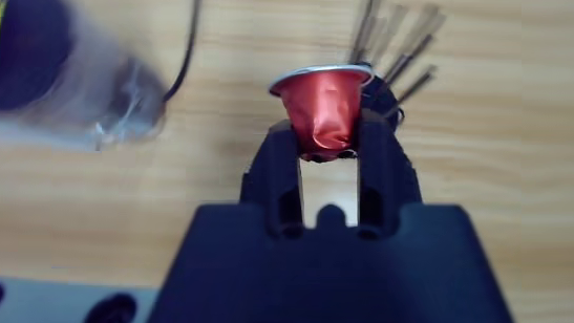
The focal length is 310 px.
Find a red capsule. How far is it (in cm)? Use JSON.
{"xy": [321, 95], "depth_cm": 10.2}
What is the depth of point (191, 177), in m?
0.350
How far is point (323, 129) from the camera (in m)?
0.101
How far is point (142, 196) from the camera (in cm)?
34.1
